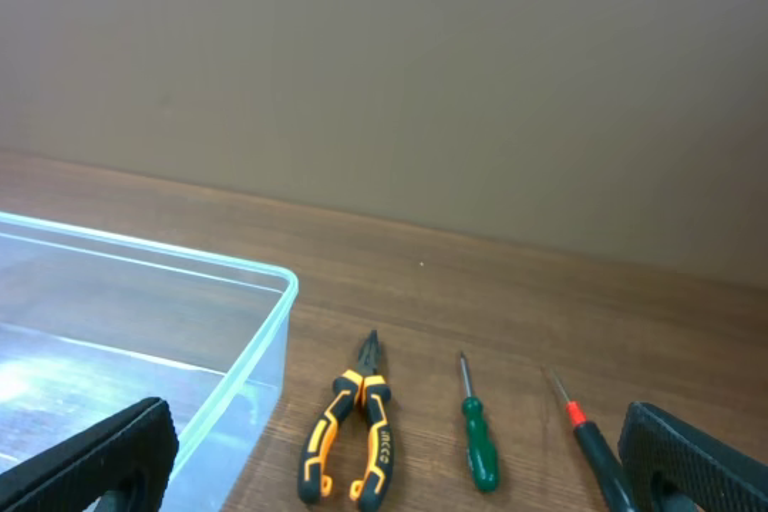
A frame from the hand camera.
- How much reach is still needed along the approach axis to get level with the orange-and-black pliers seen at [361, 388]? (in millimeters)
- 192 millimeters or so.
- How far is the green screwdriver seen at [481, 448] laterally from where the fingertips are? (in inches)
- About 2.0 inches to the right, I think.
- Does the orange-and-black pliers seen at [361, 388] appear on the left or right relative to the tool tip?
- Pretty sure it's left.
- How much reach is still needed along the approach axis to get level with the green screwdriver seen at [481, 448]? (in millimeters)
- Around 145 millimeters forward.
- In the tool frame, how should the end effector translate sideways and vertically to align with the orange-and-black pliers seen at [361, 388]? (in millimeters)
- The gripper should go 29 millimeters to the left and 156 millimeters down.
